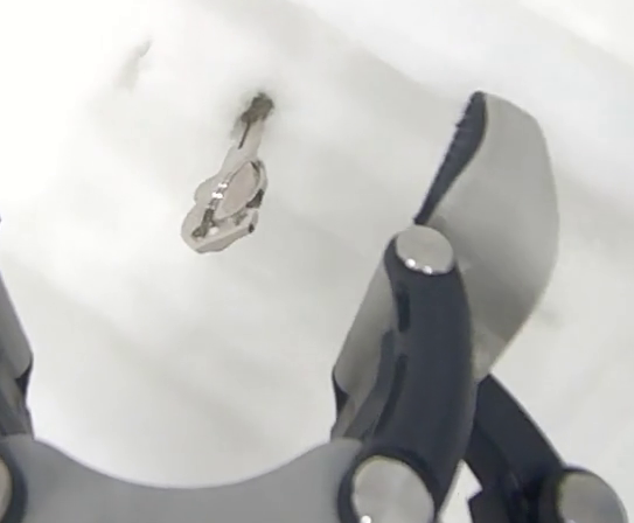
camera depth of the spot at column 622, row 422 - 19 centimetres
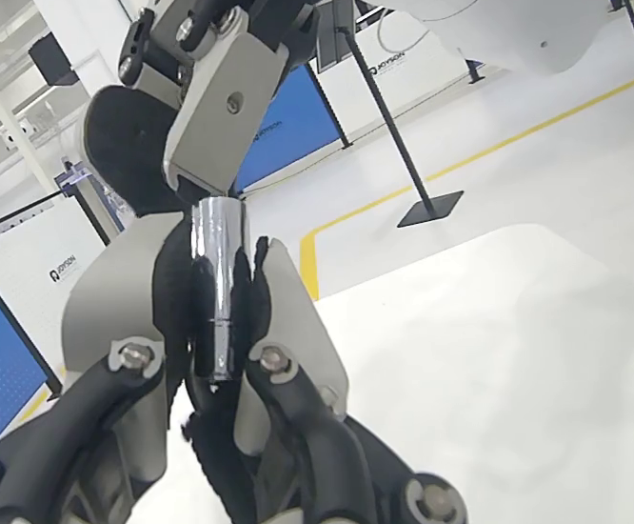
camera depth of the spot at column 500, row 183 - 262 centimetres
